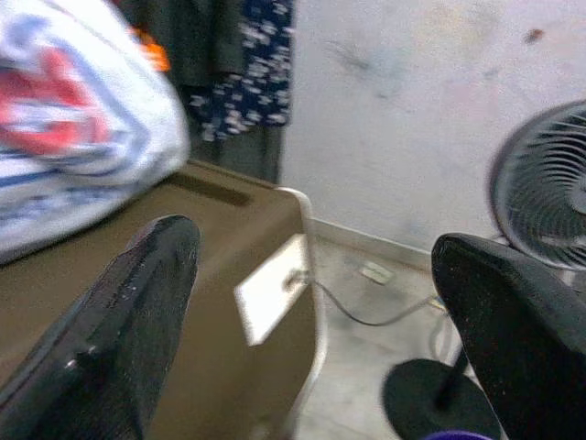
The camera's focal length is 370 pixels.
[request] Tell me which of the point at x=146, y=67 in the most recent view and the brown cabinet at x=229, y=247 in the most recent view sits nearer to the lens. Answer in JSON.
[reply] {"estimate": "brown cabinet at x=229, y=247 in the most recent view"}
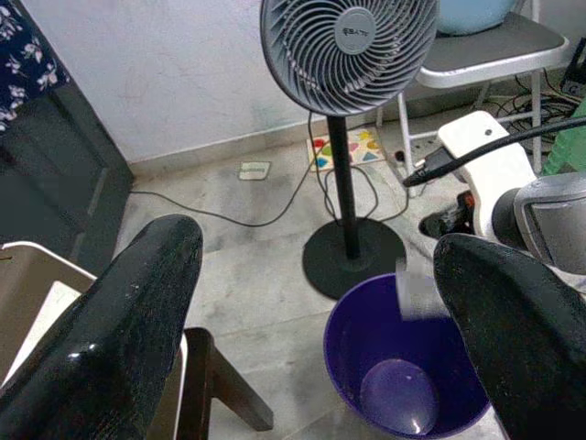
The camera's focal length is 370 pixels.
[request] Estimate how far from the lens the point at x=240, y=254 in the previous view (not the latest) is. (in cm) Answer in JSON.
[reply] {"estimate_cm": 26.1}
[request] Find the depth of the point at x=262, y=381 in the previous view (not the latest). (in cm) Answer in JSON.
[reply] {"estimate_cm": 29.0}
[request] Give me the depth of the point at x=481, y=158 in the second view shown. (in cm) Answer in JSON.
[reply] {"estimate_cm": 26.9}
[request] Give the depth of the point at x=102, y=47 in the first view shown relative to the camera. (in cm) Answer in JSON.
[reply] {"estimate_cm": 28.0}
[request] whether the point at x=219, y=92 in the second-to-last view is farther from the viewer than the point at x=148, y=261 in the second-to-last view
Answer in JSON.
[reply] {"estimate": true}
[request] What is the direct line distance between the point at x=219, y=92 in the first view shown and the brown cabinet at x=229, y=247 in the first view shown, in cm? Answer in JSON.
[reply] {"estimate_cm": 72.0}
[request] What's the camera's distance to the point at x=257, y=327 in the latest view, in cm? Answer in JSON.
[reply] {"estimate_cm": 95.4}
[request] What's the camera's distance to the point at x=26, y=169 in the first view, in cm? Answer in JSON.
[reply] {"estimate_cm": 22.2}
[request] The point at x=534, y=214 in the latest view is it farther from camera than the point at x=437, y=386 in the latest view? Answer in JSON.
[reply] {"estimate": false}
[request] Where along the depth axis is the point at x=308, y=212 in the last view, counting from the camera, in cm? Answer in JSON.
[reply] {"estimate_cm": 117.9}
